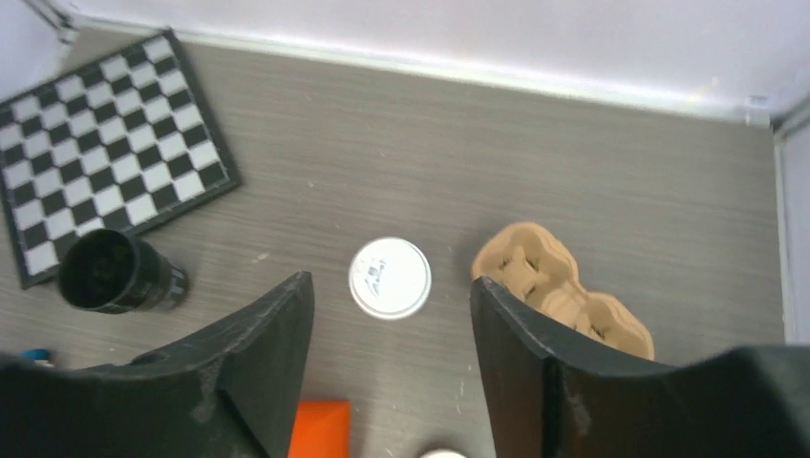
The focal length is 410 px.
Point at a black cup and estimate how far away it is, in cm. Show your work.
Pixel: (138, 281)
Edge pixels: (118, 313), (129, 236)
Size in pixels = √((129 − 118)² + (313 − 236)²) = 78 px
Real size ≈ 8.6 cm
Distance from the camera = focal length × real size ÷ size in pixels = 410 × 8.6 ÷ 78 = 45.2 cm
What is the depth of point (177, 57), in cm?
64.2
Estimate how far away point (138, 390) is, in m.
0.050
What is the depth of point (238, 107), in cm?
63.3
